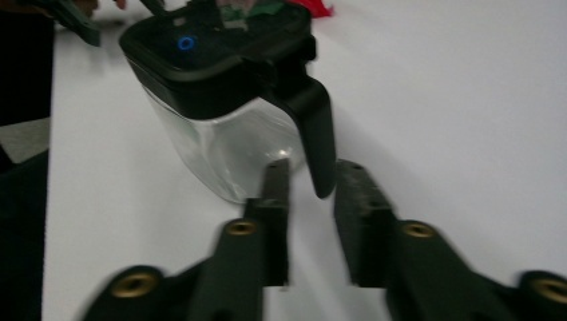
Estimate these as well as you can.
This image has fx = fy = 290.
1. is the spot at pixel <157, 171> more distant from the lens than the black side latch @ <314, 126>
yes
2. I wonder if the spot at pixel <170, 96> is further away from the camera than the spot at pixel <302, 257>.
no
3. What's the range from the camera to the spot at pixel <343, 119> (centimeters)?
20.5 cm or so.
4. Tell me the distance from the camera to the spot at pixel <214, 66>. Answer in centimeters.
Roughly 10.5 cm.
5. I'm wondering how far the spot at pixel <344, 220> is from the black side latch @ <314, 126>. Answer in centimeters.
Just about 4.4 cm.
6. Please give distance of the spot at pixel <170, 96> from the spot at pixel <76, 220>. Answer in centimeters.
Looks like 11.9 cm.
7. How far is it from the spot at pixel <157, 171> over to the spot at pixel <343, 119> (centimeters)?
The distance is about 13.1 cm.
